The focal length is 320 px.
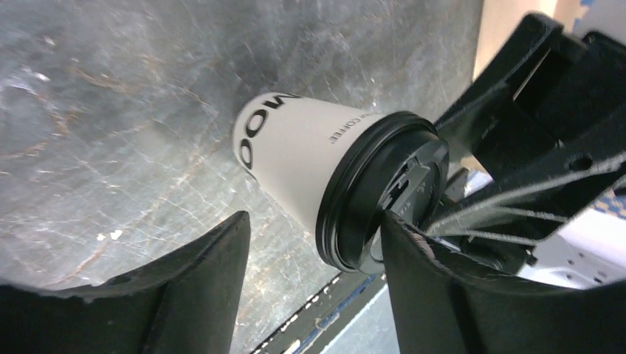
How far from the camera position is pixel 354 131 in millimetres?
145

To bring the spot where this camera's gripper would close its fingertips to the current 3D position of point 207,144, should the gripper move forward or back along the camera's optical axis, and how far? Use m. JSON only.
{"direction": "forward", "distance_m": 0.056}

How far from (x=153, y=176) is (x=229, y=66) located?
81 mm

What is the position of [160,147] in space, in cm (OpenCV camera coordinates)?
(-9.2, -1.8, 18.6)

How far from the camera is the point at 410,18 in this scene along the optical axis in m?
0.29

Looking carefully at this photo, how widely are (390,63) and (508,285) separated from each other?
27.0 cm

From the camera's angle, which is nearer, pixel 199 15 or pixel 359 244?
pixel 359 244

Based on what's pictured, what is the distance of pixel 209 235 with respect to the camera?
11.1cm

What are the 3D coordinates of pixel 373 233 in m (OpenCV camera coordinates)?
(0.025, 0.025, 0.143)

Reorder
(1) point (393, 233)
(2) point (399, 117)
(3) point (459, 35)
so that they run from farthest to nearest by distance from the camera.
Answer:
(3) point (459, 35) > (2) point (399, 117) > (1) point (393, 233)

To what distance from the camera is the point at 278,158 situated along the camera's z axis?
0.550ft

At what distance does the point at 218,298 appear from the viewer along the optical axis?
101 mm

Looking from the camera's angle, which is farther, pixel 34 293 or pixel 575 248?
pixel 575 248

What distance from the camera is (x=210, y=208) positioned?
0.23m

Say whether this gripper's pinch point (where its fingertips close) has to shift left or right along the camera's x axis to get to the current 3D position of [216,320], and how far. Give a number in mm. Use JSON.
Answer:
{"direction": "left", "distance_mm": 30}

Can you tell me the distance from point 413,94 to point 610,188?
8.56 inches

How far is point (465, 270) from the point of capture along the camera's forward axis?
0.262 ft

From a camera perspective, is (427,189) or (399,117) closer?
(399,117)

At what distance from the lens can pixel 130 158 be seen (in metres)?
0.18

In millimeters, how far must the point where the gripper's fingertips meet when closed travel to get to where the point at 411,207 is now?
53

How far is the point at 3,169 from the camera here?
0.14 m

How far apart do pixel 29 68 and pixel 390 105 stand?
27.6 cm

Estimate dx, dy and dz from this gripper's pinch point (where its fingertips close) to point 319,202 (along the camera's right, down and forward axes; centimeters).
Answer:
(0.2, -0.8, -0.7)

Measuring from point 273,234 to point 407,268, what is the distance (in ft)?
0.63

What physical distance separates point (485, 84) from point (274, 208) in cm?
17.9

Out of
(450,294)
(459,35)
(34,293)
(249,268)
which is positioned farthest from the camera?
(459,35)

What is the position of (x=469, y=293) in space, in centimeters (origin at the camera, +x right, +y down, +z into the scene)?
(3.0, 2.3, 6.3)
